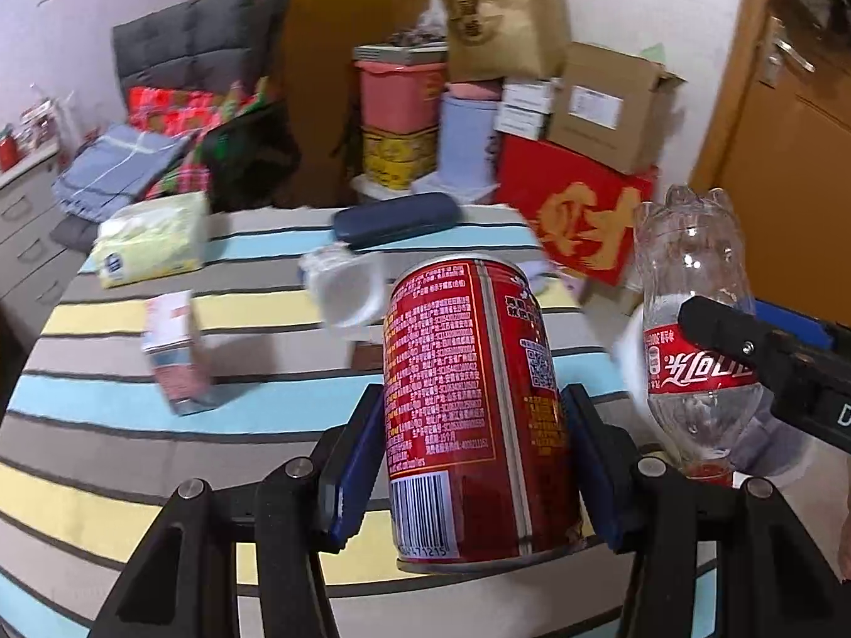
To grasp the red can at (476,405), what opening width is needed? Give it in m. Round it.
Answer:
Approx. 0.04 m
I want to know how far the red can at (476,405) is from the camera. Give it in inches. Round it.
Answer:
Approx. 3 in
